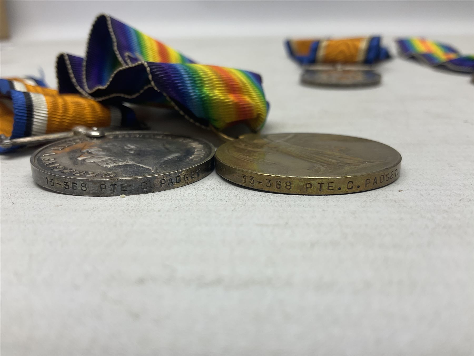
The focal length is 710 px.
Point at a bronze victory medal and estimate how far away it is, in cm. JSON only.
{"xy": [307, 163], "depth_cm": 13.6}
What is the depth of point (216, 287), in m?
0.11
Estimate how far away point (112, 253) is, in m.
0.12
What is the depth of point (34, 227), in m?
0.12
